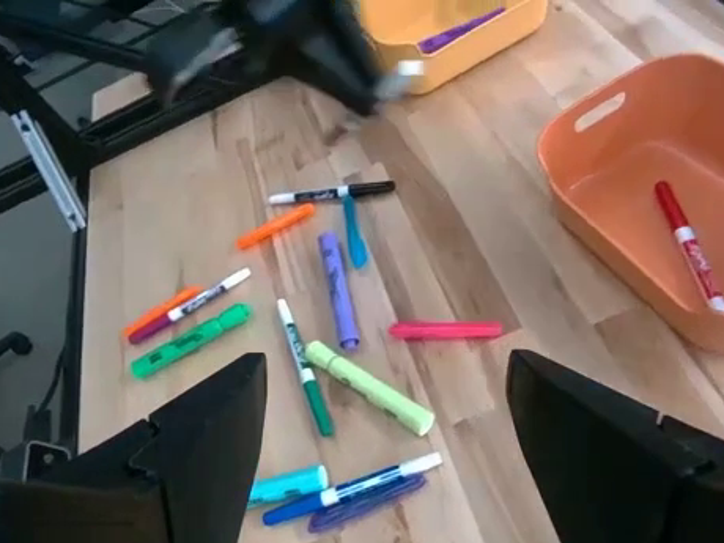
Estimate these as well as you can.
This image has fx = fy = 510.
Tell me whether the orange bin near x=687, y=125 needs to go down or up in the image to reach the pink marker near x=410, y=331. Down.
Is the gap between the gripper fingertips and the red marker near x=666, y=195 at most 27 inches, measured in a straight line? Yes.
Where the orange bin near x=687, y=125 is the reference, is the pink marker near x=410, y=331 right or left of it in the photo? Left.
